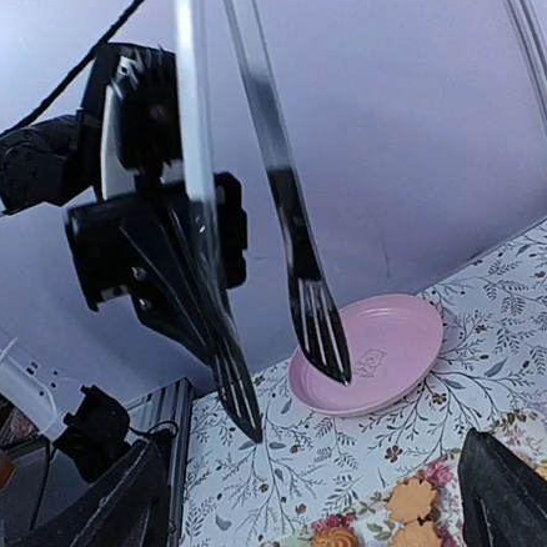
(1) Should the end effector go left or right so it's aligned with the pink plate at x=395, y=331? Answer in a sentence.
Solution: With respect to the fingers, the pink plate at x=395, y=331 is located on the right.
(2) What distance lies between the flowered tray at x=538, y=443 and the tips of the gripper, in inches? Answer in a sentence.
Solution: The distance from the fingertips to the flowered tray at x=538, y=443 is 12.0 inches.
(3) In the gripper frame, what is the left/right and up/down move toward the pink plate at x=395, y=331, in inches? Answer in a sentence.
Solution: To center the pink plate at x=395, y=331 on the tool axis, the gripper moves 4.3 inches right and 9.2 inches down.
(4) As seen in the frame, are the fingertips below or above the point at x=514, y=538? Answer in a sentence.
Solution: In the frame, the fingertips are above the point at x=514, y=538.
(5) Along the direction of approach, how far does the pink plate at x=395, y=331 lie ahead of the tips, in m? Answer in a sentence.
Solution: Measured along the approach axis, the fingertips are short of the pink plate at x=395, y=331 by 0.363 meters.
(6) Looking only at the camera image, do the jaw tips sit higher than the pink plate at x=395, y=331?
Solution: No.
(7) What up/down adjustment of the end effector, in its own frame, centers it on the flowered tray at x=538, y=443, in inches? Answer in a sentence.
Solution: The up/down move of the end effector in its own frame that lines it up with the flowered tray at x=538, y=443 is 7.6 inches down.
